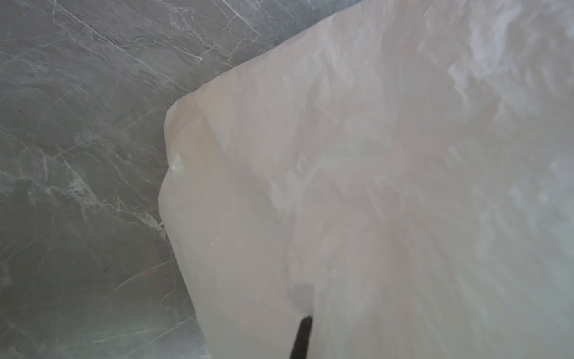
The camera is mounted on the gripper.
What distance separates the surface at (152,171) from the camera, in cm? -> 25.6
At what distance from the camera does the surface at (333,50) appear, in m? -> 0.098
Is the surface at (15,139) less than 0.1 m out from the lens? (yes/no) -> No
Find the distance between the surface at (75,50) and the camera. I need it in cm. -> 26.5
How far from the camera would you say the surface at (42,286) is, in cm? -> 22.4
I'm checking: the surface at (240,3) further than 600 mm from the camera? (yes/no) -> No
